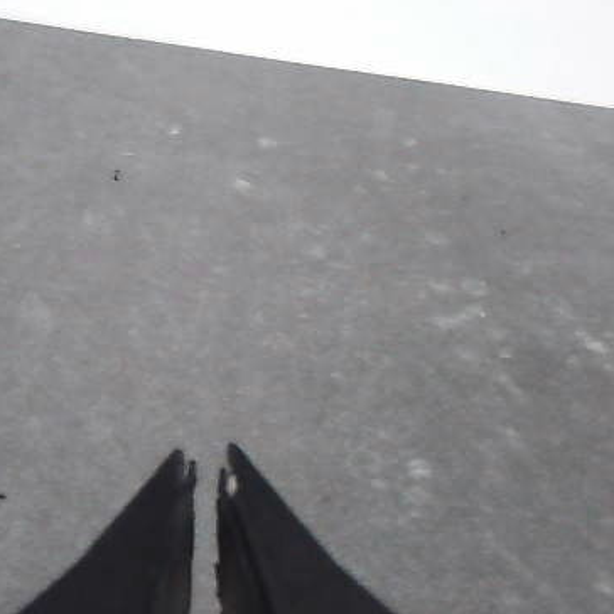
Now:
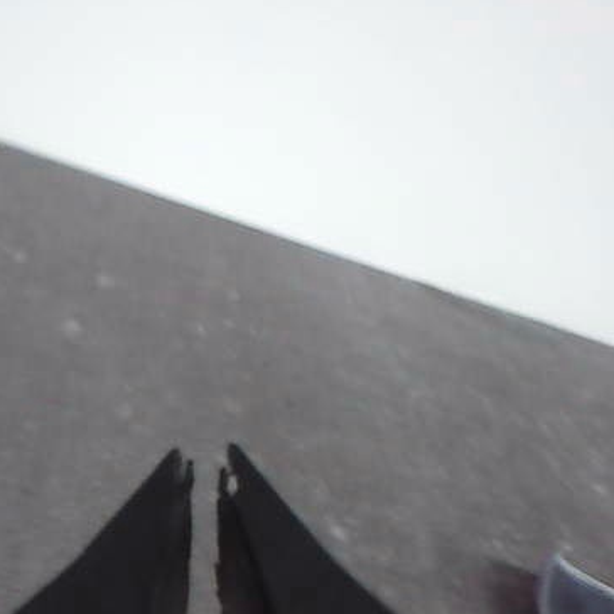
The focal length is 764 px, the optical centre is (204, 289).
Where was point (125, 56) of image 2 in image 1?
out of view
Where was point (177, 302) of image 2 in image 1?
[351, 153]
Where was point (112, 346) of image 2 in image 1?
[289, 196]
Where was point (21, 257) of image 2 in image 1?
[176, 129]
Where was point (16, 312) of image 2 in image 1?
[182, 176]
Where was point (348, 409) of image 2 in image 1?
[573, 231]
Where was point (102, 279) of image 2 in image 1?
[264, 140]
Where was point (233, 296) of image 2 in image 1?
[411, 141]
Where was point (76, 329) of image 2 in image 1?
[248, 185]
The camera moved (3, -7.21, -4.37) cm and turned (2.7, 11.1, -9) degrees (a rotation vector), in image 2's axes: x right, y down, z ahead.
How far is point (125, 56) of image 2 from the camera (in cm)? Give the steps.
In image 1: out of view, so can't triangulate
Depth by eye ~ 68.9 cm
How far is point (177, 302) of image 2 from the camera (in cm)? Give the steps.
In image 1: (351, 153)
Lens distortion: small
With the camera's turn undone = (351, 153) rotated by (-2.7, -11.1, 9) degrees = (217, 205)
Shift in y = 205 - 302 = -97 px
Pixels from centre = 205 - 289 = -84 px
Depth = (focal length * move down - pixels from centre * move ahead) / shift = (764 * (-7.21) - (-84) * (-4.37)) / (-97) = (-5508.44 - 367.08) / (-97) = -5875.52 / (-97) = 60.6 cm
